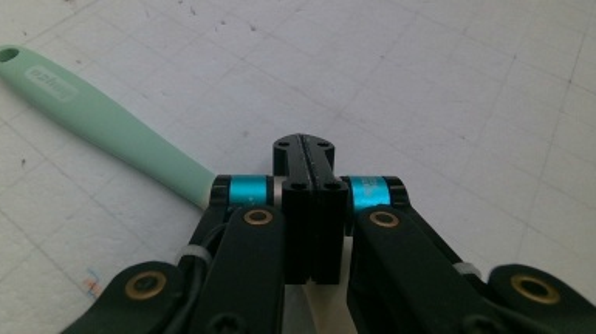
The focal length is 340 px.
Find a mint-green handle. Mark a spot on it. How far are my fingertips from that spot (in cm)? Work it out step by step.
Where the fingertips would meet: pixel (296, 170), depth ≈ 11.4 cm
Mint-green handle: pixel (54, 90), depth ≈ 12.4 cm
Forward = object depth - fingertip depth = 12.4 - 11.4 = 1.0 cm
Right of the fingertips ≈ -8.9 cm
Down from the fingertips ≈ -2.9 cm
Straight-line distance = √(forward² + right² + down²) = √(1.0² + (-8.9)² + (-2.9)²) = 9.4 cm
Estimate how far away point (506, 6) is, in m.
0.175
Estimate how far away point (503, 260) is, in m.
0.105
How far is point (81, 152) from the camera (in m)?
0.116
